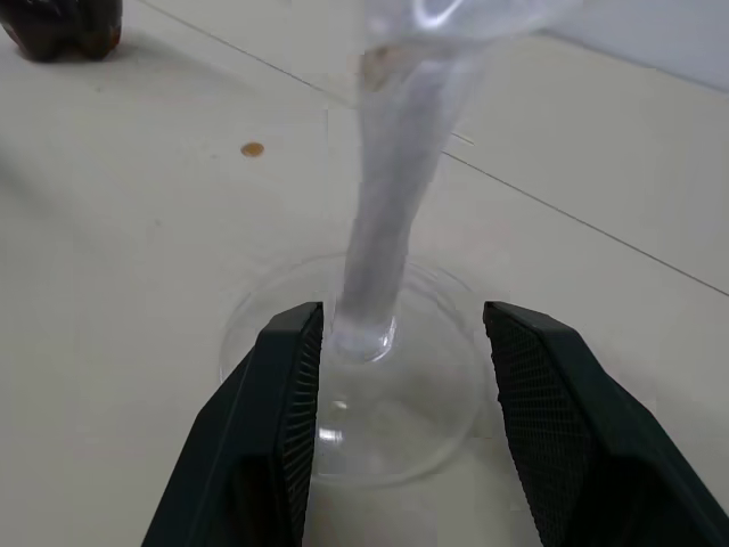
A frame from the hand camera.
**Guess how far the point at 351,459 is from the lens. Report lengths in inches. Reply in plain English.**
From the lens, the point at 351,459 is about 4.1 inches away.

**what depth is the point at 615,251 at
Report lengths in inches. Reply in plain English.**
The z-distance from the camera to the point at 615,251 is 7.0 inches.

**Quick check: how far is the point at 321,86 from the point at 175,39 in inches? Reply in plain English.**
Taking depth into account, the point at 321,86 and the point at 175,39 are 5.3 inches apart.

